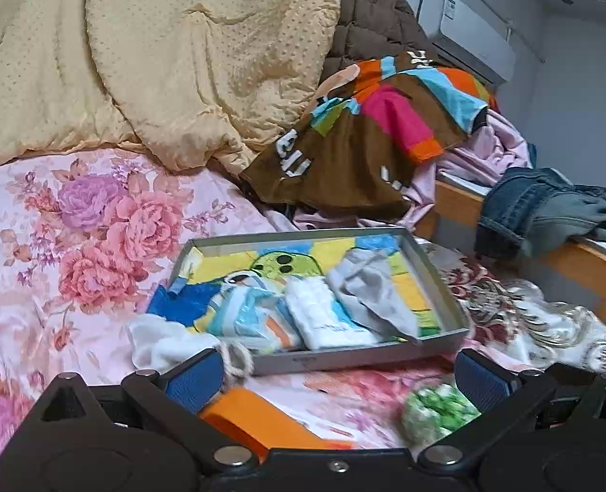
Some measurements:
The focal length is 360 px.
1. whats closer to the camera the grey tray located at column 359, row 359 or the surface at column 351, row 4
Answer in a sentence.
In this photo, of the grey tray located at column 359, row 359 and the surface at column 351, row 4, the one closer to the camera is the grey tray located at column 359, row 359.
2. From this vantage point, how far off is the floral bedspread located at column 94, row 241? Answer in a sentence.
By my estimate, the floral bedspread located at column 94, row 241 is 51 cm from the camera.
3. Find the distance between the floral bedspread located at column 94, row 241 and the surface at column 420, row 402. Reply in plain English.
Straight-line distance, the floral bedspread located at column 94, row 241 to the surface at column 420, row 402: 52 cm.
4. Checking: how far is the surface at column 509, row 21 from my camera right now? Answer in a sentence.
The surface at column 509, row 21 appears at a camera distance of 178 cm.
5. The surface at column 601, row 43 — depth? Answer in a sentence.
Looking through the camera, the surface at column 601, row 43 is about 171 cm away.
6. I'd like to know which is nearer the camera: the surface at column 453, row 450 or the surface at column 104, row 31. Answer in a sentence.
Between the surface at column 453, row 450 and the surface at column 104, row 31, the one more in the foreground is the surface at column 453, row 450.
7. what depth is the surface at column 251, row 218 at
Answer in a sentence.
From where the picture was taken, the surface at column 251, row 218 is about 62 cm away.
